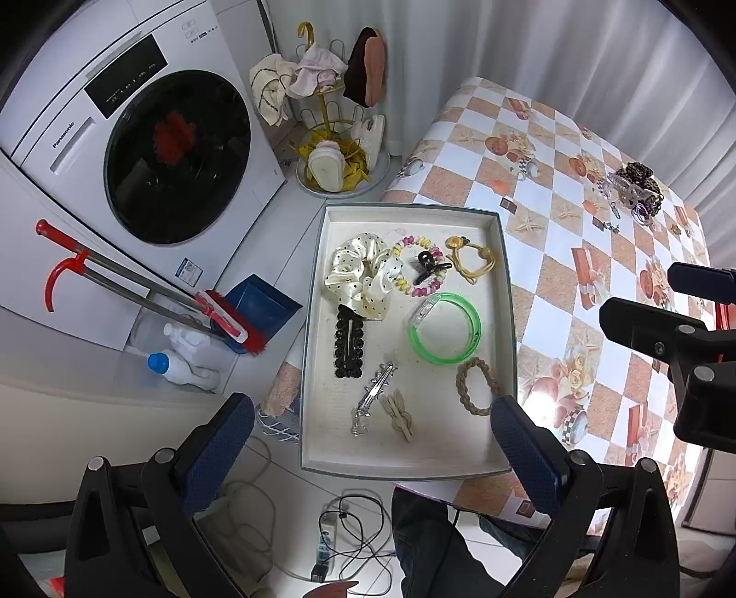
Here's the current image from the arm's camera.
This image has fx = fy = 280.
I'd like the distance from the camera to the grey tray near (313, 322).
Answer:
In this image, the depth of the grey tray near (313, 322) is roughly 28.7 cm.
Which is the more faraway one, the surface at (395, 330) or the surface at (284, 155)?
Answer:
Of the surface at (395, 330) and the surface at (284, 155), the one sitting further away is the surface at (284, 155).
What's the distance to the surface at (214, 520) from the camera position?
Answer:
The camera's distance to the surface at (214, 520) comes out to 70.3 cm.
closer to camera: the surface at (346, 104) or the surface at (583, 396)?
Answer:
Between the surface at (346, 104) and the surface at (583, 396), the one more in the foreground is the surface at (583, 396).
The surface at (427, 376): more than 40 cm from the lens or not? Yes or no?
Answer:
no
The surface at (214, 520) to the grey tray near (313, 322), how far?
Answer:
Going straight from the surface at (214, 520) to the grey tray near (313, 322) covers 98.7 cm.
